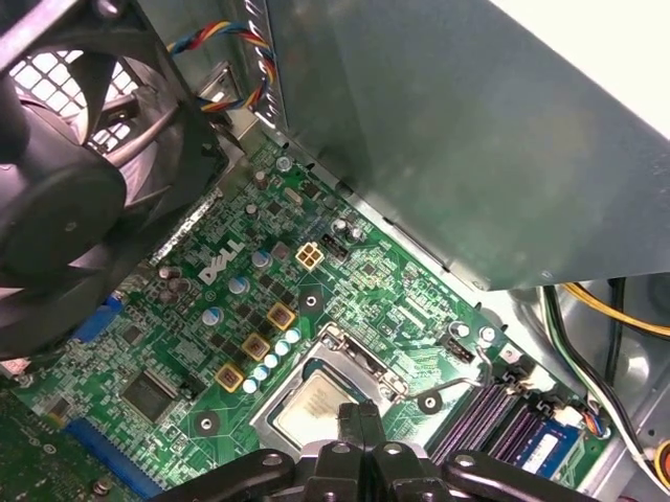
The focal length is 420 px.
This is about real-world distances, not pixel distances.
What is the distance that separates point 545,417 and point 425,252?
96mm

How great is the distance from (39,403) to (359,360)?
0.493 ft

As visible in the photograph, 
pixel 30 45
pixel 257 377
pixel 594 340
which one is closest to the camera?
pixel 30 45

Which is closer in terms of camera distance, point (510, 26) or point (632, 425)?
point (510, 26)

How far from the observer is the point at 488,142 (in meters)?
0.105

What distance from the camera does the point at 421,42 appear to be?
0.303 feet

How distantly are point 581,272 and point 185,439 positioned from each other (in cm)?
17.9

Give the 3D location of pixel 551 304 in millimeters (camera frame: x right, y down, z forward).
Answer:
(104, 23, 198)

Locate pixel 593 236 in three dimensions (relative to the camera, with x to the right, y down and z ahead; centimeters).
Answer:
(6.7, -0.5, 10.6)

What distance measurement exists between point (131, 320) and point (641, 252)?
202 mm

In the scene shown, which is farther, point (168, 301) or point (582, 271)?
point (168, 301)

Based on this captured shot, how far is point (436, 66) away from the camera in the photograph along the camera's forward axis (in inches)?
3.77

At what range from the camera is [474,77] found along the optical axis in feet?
0.295

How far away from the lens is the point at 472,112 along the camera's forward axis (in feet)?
0.328

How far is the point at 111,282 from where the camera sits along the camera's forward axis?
0.151m

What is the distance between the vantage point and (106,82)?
0.096 metres

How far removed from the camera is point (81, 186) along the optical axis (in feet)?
0.327

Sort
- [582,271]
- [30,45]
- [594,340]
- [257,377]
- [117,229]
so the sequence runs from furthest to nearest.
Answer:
[594,340], [257,377], [117,229], [582,271], [30,45]

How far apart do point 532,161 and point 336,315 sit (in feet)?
0.413

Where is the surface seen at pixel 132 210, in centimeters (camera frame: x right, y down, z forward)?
(-7.0, -1.6, 14.3)

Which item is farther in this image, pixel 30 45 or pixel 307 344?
pixel 307 344

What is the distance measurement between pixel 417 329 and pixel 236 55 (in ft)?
0.485

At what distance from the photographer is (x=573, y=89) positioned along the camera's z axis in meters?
0.075
